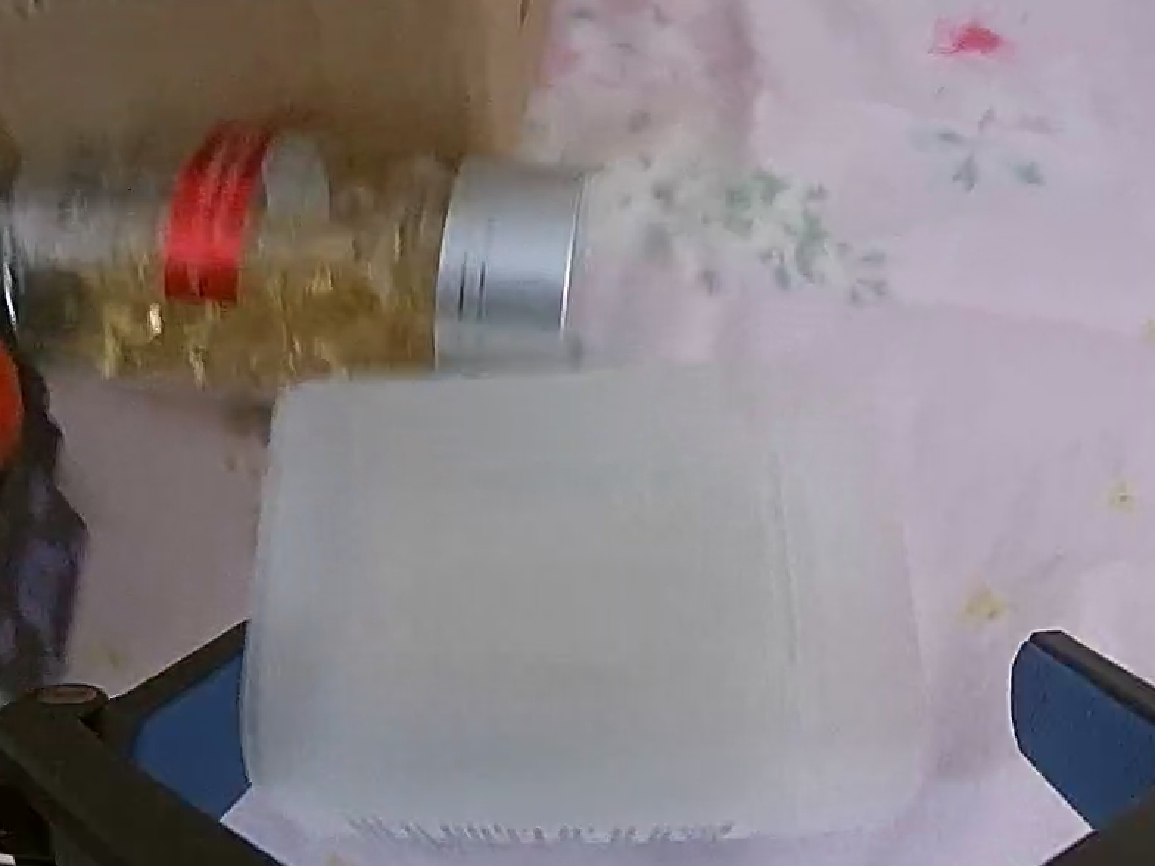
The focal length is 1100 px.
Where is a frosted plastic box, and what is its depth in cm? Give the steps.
Position in the image: (584, 607)
Edge pixels: (582, 371), (590, 843)
Apparent size = √((590 - 582)² + (843 - 371)²) = 472 px
Physical size ≈ 5.4 cm
Depth = focal length · physical size / apparent size = 1100 · 5.4 / 472 = 12.6 cm
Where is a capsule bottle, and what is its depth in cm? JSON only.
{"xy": [304, 268], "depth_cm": 15.2}
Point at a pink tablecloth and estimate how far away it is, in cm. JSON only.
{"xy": [996, 136], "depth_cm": 22.9}
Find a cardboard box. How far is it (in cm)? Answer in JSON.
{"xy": [39, 18], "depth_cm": 15.5}
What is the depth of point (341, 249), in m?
0.153
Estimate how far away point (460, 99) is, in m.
0.171
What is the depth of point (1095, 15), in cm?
25.6
